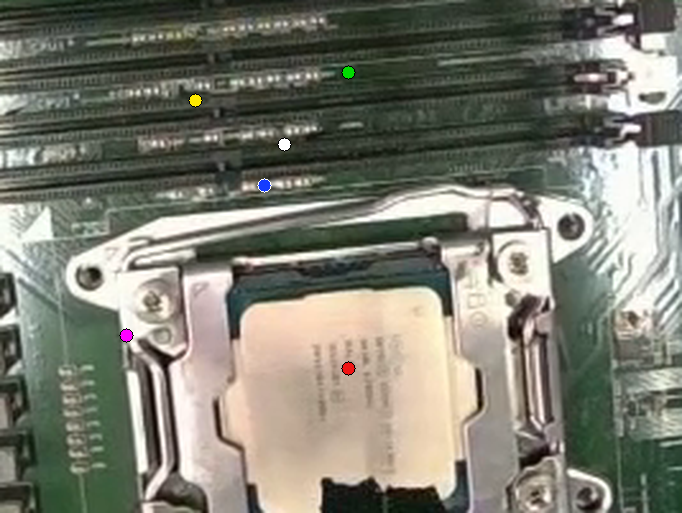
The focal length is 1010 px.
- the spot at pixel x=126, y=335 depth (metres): 0.20
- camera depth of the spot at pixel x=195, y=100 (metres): 0.19
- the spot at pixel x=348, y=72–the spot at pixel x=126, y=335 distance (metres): 0.07
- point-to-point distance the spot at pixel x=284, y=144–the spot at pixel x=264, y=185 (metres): 0.01
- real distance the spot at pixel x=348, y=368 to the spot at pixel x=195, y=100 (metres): 0.06
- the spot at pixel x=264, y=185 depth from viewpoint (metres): 0.20
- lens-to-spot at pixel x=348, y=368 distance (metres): 0.20
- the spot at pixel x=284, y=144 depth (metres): 0.20
